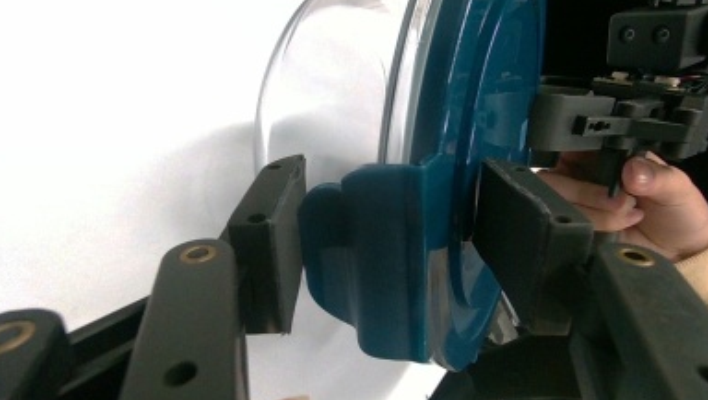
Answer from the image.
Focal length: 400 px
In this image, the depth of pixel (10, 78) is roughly 12.2 centimeters.
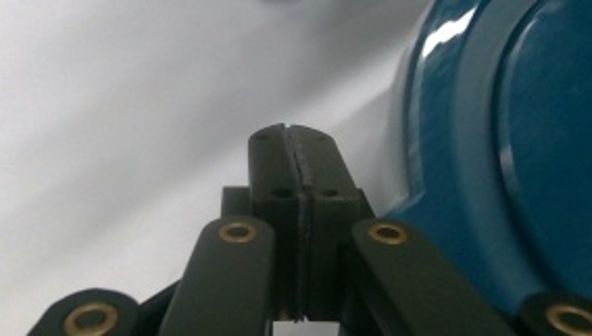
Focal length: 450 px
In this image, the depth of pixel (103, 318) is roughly 5.9 centimeters.
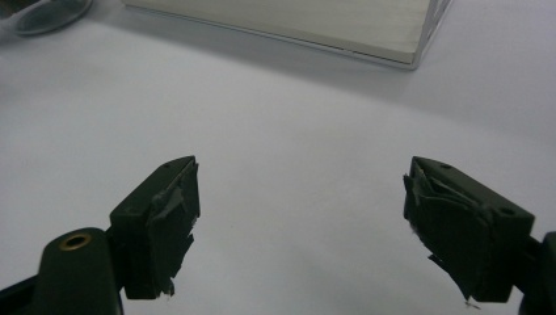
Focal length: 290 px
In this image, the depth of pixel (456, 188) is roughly 7.4 centimeters.
